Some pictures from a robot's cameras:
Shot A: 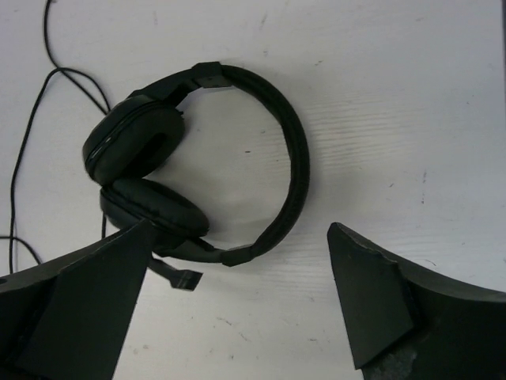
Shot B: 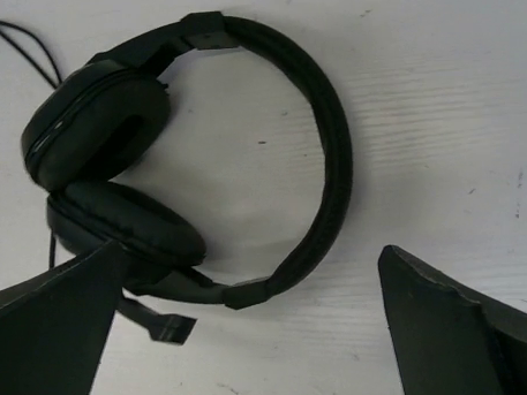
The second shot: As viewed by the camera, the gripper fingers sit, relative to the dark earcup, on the right.
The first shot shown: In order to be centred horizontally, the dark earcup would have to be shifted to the right.
